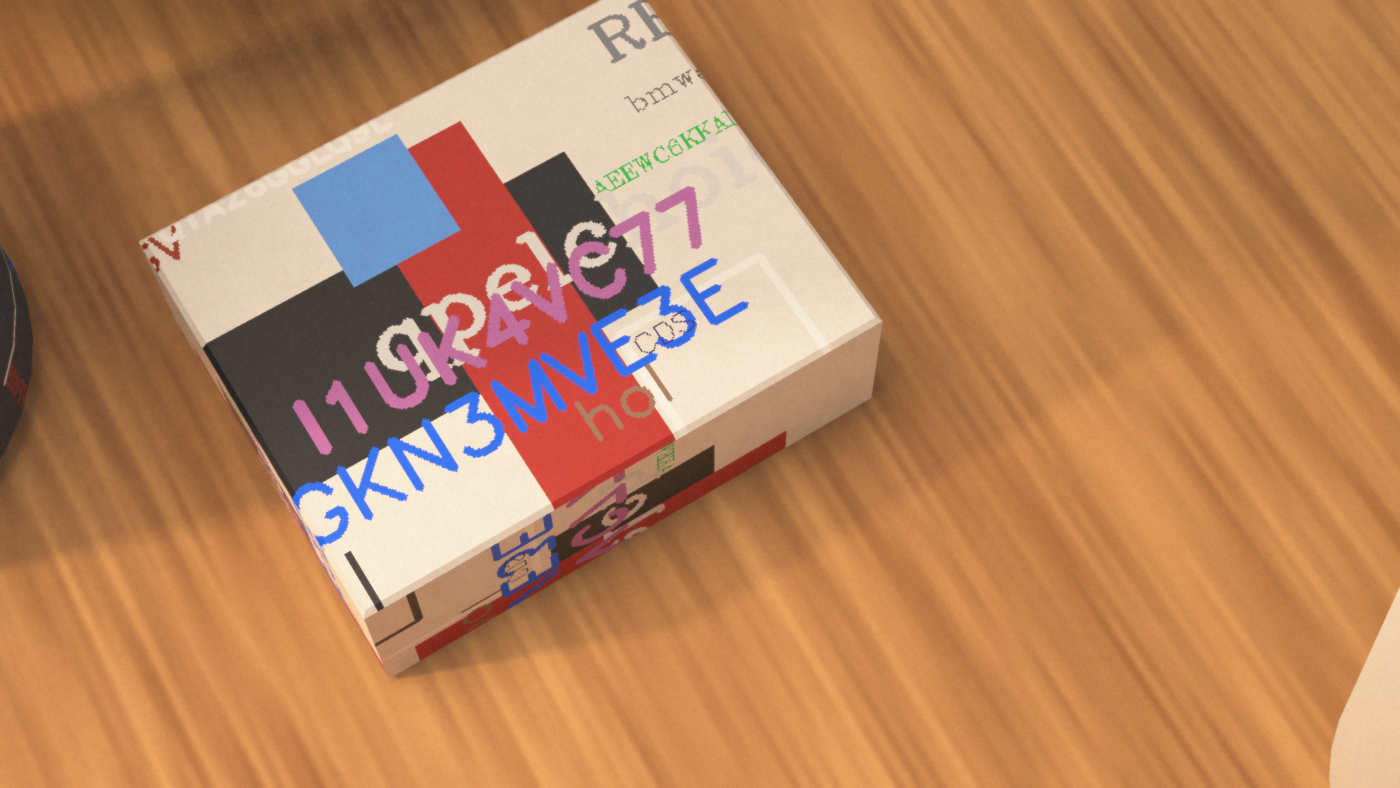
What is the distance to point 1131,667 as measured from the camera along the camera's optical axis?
339mm

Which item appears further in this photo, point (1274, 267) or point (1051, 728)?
point (1274, 267)

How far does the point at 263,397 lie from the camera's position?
327 mm

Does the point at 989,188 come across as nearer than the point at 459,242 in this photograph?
No

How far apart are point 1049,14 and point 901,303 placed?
0.060 metres

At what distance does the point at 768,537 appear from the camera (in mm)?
347

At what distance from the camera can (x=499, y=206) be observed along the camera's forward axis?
13.35 inches

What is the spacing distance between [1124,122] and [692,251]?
0.276ft

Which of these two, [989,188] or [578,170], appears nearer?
[578,170]

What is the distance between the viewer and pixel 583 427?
324 millimetres

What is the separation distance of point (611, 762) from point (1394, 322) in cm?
13.9

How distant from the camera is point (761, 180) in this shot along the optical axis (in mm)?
341

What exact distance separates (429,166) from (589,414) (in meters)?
0.047

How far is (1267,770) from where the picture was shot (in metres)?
0.332

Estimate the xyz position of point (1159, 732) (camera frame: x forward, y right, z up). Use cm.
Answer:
(33.4, 6.6, -4.9)

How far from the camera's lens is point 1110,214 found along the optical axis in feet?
1.213

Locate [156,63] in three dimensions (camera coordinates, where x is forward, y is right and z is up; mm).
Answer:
(383, -89, 54)

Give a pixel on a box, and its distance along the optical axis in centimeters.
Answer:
[515, 323], 33.1 centimeters
